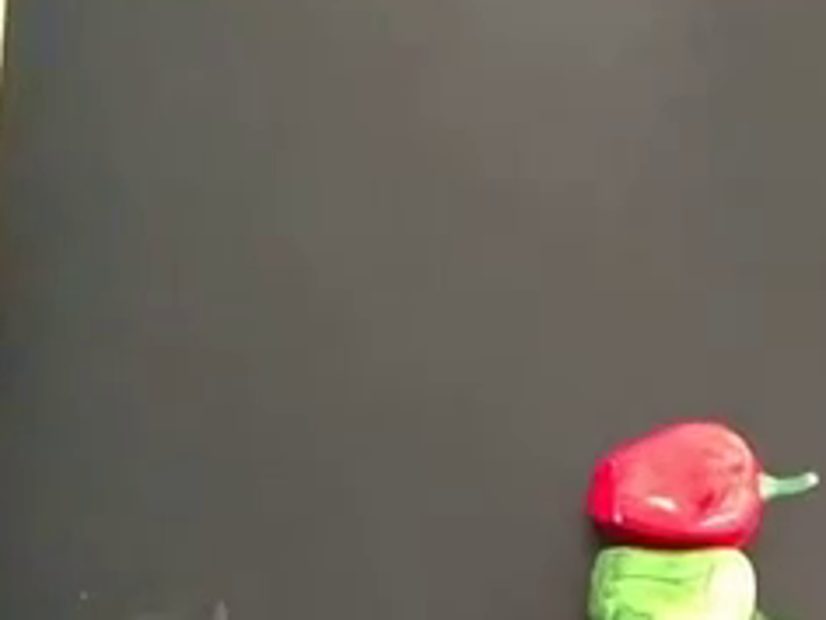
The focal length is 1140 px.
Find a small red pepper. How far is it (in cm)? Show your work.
Position in the image: (684, 488)
Endpoints: (703, 422), (703, 544)
Size in pixels = 544 - 422 = 122 px
True size ≈ 2.8 cm
Distance from the camera = focal length · true size / size in pixels = 1140 · 2.8 / 122 = 26.2 cm
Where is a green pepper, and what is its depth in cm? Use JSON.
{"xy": [673, 614], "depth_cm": 24.4}
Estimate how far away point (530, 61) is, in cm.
33.7
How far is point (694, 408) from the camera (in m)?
0.285
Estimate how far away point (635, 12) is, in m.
0.343
